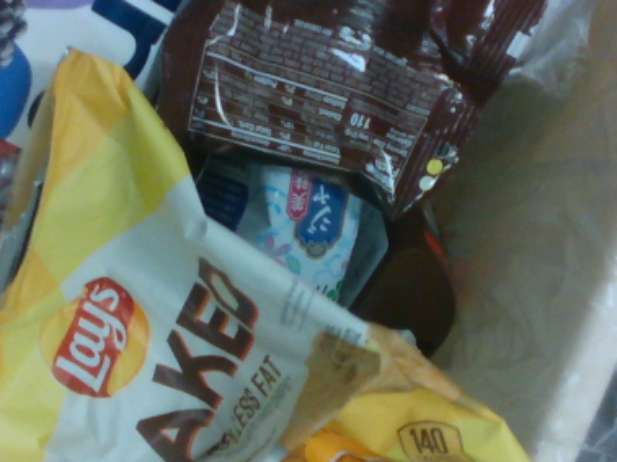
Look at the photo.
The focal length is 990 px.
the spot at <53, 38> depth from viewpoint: 0.274 m
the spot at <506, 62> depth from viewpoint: 0.293 m
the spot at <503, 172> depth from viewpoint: 0.355 m
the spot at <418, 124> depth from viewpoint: 0.294 m
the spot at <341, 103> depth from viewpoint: 0.287 m
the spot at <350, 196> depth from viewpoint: 0.347 m
